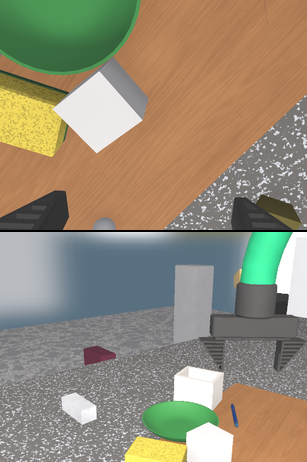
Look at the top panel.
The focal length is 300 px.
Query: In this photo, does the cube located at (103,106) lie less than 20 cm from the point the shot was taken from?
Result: nope
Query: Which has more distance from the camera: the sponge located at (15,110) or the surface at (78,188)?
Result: The surface at (78,188) is farther.
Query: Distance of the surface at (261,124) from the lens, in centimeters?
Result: That's 30.6 cm.
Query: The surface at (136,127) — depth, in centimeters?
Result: Approximately 31.9 cm.
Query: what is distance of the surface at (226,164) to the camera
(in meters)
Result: Somewhere near 0.329 m.
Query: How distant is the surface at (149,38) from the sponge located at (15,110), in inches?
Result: It comes to 5.5 in.
